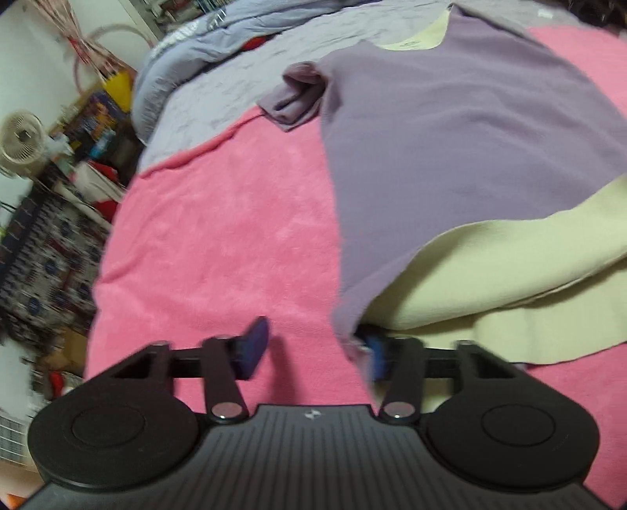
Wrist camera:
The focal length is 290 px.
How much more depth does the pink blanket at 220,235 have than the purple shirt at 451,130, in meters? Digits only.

0.044

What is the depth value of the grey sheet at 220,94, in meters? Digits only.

0.508

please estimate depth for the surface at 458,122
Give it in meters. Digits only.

0.205

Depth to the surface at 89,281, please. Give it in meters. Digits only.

0.979

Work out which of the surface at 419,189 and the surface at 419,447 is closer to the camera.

surface at 419,447

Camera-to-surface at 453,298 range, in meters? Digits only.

0.122

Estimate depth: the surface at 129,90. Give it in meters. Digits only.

1.464

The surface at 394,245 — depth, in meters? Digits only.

0.170

